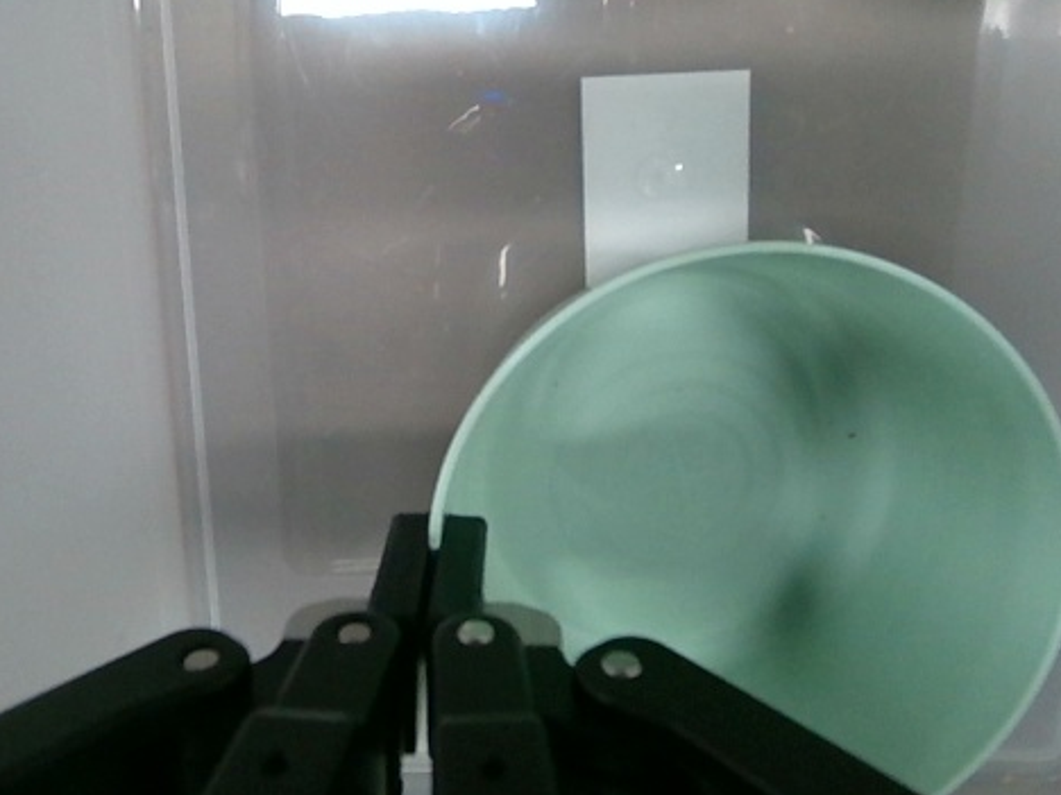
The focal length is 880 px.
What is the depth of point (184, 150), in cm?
18.6
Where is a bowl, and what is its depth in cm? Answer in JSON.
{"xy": [805, 508], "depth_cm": 20.0}
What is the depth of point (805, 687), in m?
0.185
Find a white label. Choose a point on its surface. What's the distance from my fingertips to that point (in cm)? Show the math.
Where the fingertips would meet: at (437, 599), depth ~ 16.4 cm
White label: at (665, 173), depth ~ 18.7 cm
Ahead = object depth - fingertip depth = 18.7 - 16.4 = 2.3 cm
Right of the fingertips ~ 4.7 cm
Down from the fingertips ~ -8.2 cm
Straight-line distance = sqrt(ahead**2 + right**2 + down**2) = sqrt(2.3**2 + 4.7**2 + (-8.2)**2) = 9.7 cm
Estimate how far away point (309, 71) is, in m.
0.184
